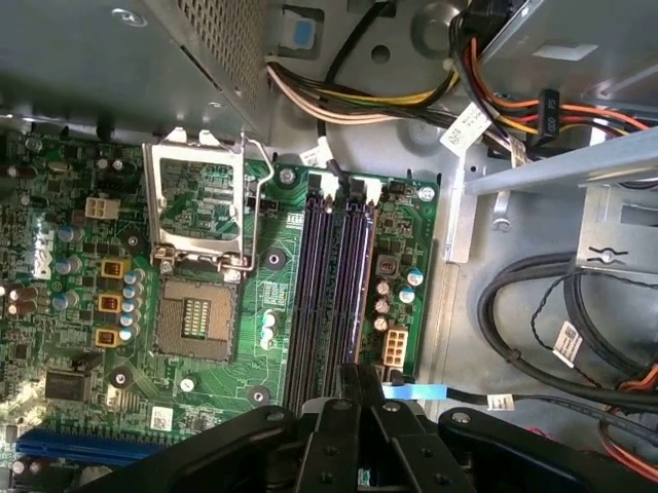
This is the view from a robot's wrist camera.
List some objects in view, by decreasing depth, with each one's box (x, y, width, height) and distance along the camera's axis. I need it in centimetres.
1. black cable: [477, 264, 181, 149]; 22.1 cm
2. black cable: [317, 1, 74, 137]; 21.2 cm
3. green motherboard: [0, 130, 438, 340]; 20.9 cm
4. black cable: [531, 270, 127, 106]; 19.8 cm
5. black cable: [563, 276, 85, 102]; 19.7 cm
6. black cable: [448, 12, 62, 129]; 16.1 cm
7. perforated metal box: [0, 0, 281, 140]; 10.8 cm

